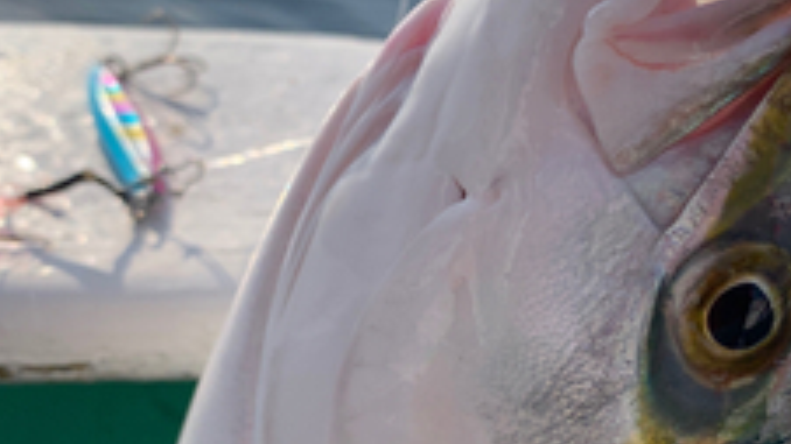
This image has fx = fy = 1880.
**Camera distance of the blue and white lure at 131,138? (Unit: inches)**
28.3

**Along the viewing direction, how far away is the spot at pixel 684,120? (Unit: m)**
0.411

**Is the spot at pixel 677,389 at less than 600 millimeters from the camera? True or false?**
True.

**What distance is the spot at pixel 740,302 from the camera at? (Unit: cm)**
41.8

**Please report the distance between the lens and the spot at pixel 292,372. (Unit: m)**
0.450

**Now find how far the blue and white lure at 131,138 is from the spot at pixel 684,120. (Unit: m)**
0.357

